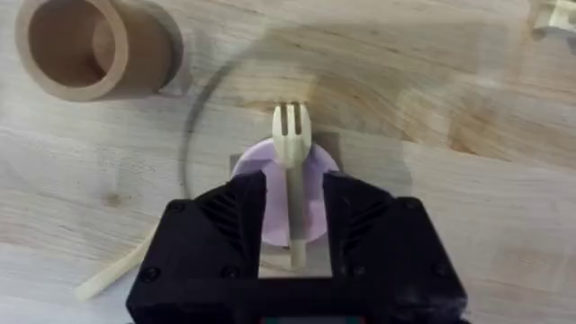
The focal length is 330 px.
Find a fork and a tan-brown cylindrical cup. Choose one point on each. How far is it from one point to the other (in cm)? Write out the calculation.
Fork: pixel (291, 118), depth ≈ 20.9 cm
Tan-brown cylindrical cup: pixel (93, 43), depth ≈ 20.8 cm
Gap across the image ≈ 13.4 cm
Depth gap = 20.9 − 20.8 = 0.1 cm
Straight-line distance = √(gap across the image² + depth gap²) = √(13.4² + 0.1²) = 13.4 cm
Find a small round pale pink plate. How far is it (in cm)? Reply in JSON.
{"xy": [258, 158], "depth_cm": 22.5}
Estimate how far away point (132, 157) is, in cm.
23.5
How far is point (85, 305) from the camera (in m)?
0.262
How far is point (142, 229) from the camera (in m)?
0.247
